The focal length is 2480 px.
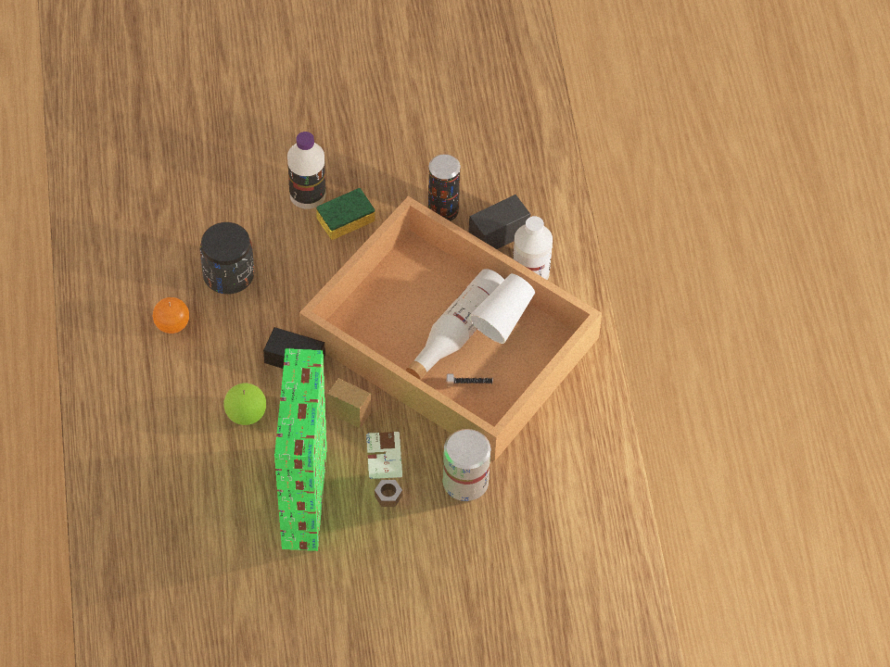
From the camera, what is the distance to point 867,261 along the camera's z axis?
210.98 inches

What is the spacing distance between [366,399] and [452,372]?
17.6cm

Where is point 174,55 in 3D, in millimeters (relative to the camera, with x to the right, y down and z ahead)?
(-489, -504, 4493)

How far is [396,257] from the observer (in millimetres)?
4251

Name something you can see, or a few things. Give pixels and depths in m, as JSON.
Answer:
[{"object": "bottle", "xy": [454, 323], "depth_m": 4.108}]

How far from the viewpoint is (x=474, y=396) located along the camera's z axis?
4.100 meters

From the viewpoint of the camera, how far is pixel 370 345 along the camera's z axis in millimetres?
4152

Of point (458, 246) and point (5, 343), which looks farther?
point (5, 343)

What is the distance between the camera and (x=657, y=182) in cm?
546.6

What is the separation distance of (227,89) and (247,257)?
437 mm

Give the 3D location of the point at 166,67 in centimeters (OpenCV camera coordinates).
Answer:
(-50.2, -48.1, 447.7)

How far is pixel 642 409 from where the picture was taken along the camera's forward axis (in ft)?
16.869

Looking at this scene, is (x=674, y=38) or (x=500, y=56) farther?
(x=674, y=38)

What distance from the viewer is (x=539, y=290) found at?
415.6cm

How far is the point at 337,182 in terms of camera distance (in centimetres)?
434.1

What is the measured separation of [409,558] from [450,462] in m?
0.167

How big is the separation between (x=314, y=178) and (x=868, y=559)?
1.472m

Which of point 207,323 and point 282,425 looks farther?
point 207,323
